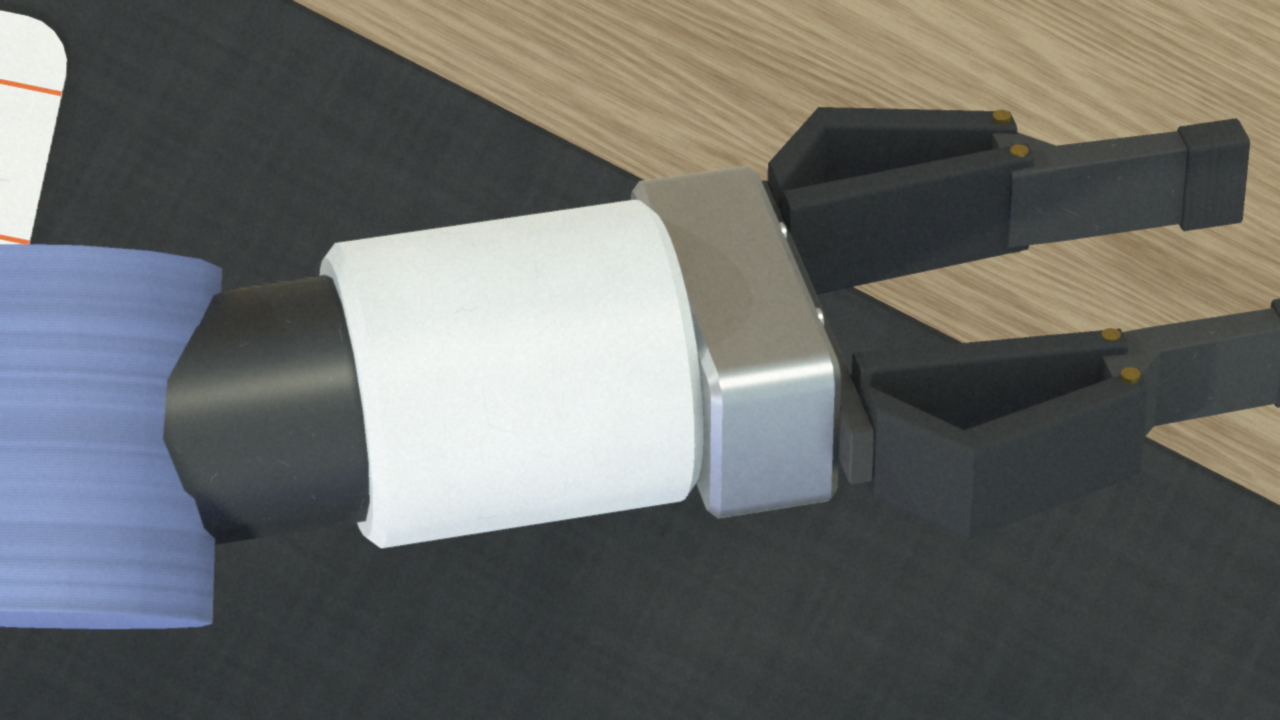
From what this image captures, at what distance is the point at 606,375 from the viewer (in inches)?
44.99

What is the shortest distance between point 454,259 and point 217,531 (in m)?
0.084

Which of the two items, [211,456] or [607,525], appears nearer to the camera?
[211,456]

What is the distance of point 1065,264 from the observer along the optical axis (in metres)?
2.221

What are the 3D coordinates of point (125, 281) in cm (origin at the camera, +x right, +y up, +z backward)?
(-11.7, 1.8, -112.7)

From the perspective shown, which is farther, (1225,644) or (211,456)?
(1225,644)

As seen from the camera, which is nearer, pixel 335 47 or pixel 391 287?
pixel 391 287

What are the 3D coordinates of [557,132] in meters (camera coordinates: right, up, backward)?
(-0.037, 0.102, -2.220)

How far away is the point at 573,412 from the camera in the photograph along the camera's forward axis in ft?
3.749

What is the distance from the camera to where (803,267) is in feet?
3.919

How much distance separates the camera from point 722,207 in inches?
46.82

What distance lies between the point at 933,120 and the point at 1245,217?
3.330 feet

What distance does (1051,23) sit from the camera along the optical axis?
2.232 metres

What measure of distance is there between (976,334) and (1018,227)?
991mm

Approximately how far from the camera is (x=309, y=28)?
55.22 inches

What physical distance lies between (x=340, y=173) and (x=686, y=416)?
275 millimetres

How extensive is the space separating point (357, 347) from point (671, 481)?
0.083m

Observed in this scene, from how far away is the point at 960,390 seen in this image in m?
1.161

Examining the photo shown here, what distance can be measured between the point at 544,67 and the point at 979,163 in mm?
1019

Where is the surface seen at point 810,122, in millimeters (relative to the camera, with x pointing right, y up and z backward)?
(42, 59, -1230)

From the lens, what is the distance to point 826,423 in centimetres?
115.2
